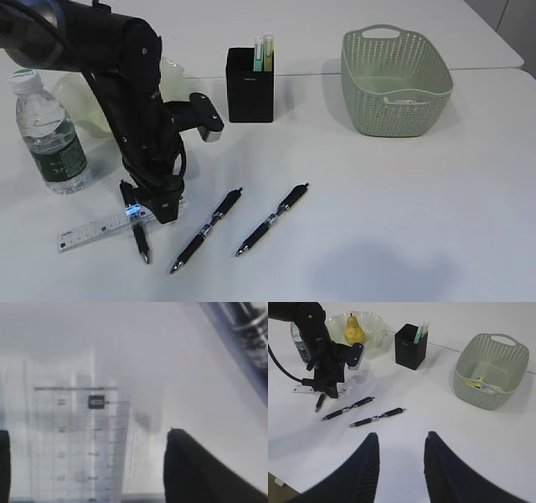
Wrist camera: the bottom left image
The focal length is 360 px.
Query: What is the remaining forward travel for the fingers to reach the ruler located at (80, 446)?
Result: 0.014 m
